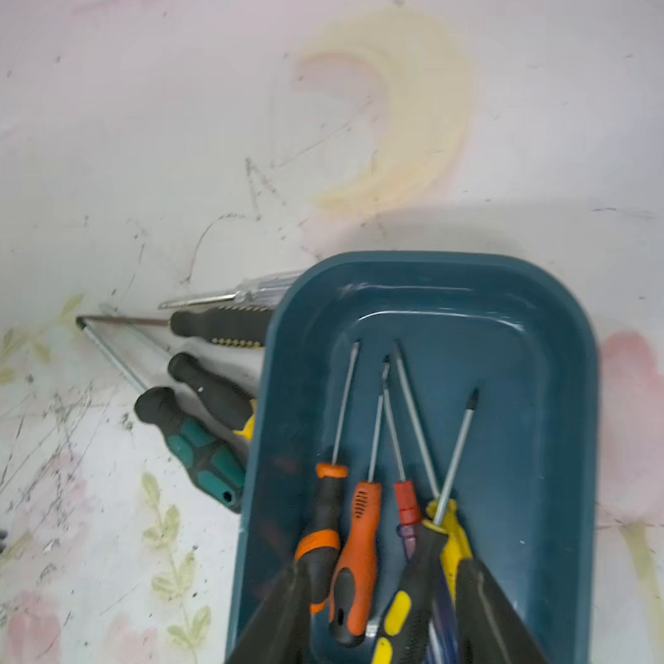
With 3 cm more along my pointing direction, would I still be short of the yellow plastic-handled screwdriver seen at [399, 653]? yes
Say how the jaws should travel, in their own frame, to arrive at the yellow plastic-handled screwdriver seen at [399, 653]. right: 9 mm, then down: 137 mm, then forward: 64 mm
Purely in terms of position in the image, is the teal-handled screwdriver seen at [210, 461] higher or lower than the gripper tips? higher
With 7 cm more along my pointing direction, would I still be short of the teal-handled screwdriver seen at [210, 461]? yes
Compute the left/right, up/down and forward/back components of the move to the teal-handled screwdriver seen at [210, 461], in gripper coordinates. left: 109 mm, then down: 94 mm, then forward: 147 mm
